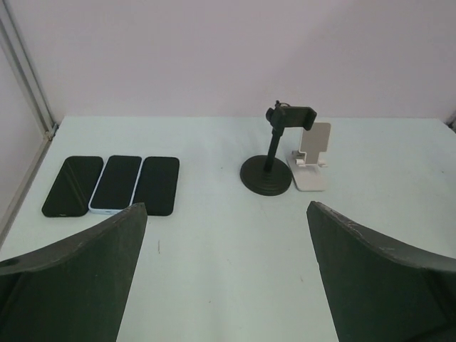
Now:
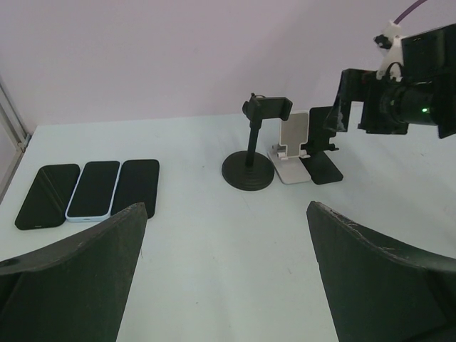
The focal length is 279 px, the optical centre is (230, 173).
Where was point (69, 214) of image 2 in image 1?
[92, 206]
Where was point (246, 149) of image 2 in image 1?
[265, 154]
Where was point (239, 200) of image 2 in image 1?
[255, 204]
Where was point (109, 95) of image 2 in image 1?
[135, 91]
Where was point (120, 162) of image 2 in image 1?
[142, 158]
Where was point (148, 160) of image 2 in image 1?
[169, 158]
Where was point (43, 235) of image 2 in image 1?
[67, 224]
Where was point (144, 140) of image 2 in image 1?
[166, 137]
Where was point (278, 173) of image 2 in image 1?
[295, 179]
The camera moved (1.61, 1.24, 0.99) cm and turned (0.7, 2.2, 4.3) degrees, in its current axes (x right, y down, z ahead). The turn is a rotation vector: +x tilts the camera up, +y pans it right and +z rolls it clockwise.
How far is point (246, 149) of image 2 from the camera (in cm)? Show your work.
Same point in image 1: (265, 154)
Lens distortion: small
Corrected for the turn = (265, 154) rotated by (-0.7, -2.2, -4.3) degrees = (253, 155)
Disparity in x = 253 - 246 = 7 px, too small to triangulate
Estimated depth ≈ 65.6 cm
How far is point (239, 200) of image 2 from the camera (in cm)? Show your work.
Same point in image 1: (255, 204)
Lens distortion: small
Corrected for the turn = (255, 204) rotated by (-0.7, -2.2, -4.3) degrees = (247, 206)
Disparity in x = 247 - 239 = 8 px, too small to triangulate
Estimated depth ≈ 53.9 cm
